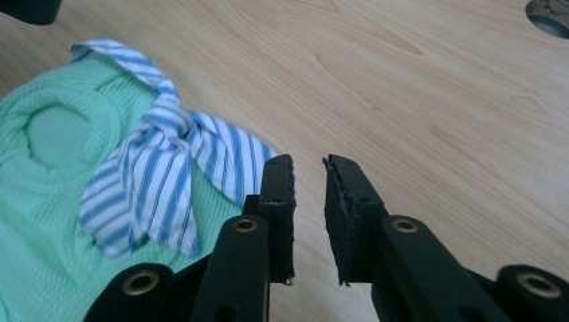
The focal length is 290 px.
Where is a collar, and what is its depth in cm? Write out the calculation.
Location: (167, 167)
Endpoints: (86, 232), (179, 103)
Size in pixels = sqrt((179 - 86)^2 + (232 - 103)^2) = 159 px
Actual size: about 7.9 cm
Distance = focal length * actual size / size in pixels = 290 * 7.9 / 159 = 14.4 cm
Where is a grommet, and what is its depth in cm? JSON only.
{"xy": [550, 16], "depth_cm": 22.5}
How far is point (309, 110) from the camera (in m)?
0.184
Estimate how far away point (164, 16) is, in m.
0.227
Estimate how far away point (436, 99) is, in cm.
18.7
